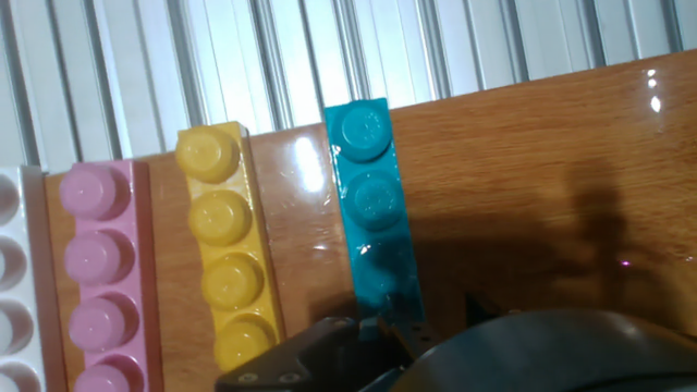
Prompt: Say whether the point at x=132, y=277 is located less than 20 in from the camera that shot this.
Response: Yes.

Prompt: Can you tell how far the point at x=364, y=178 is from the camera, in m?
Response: The camera is 0.222 m from the point at x=364, y=178.

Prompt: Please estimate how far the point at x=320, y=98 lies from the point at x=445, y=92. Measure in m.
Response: ~0.070 m

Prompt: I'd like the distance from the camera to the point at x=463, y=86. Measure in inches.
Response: Maybe 10.9 in.

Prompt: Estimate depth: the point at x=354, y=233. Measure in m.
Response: About 0.231 m from the camera.

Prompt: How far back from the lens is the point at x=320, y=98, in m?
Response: About 0.275 m.

